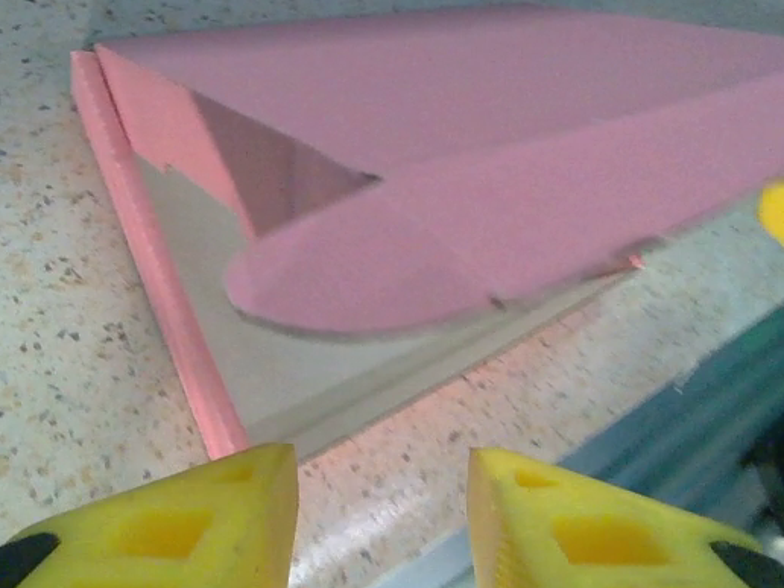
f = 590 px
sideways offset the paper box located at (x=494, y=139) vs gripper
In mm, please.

17 millimetres to the right

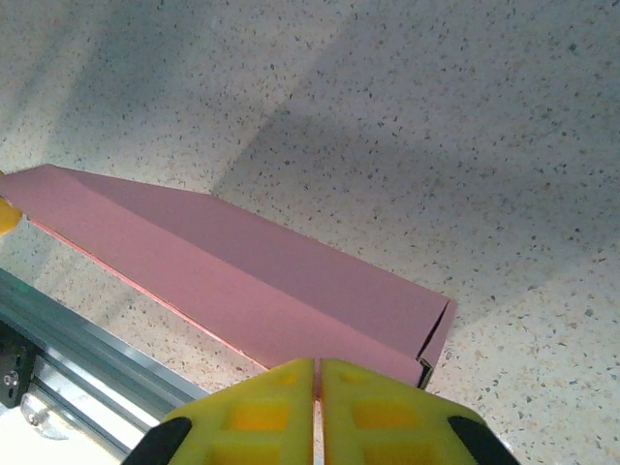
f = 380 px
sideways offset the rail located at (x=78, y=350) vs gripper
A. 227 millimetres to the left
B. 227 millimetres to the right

A

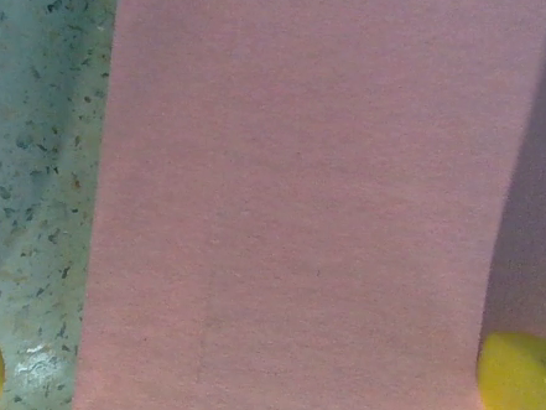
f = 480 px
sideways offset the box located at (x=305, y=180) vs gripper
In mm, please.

13 millimetres to the right

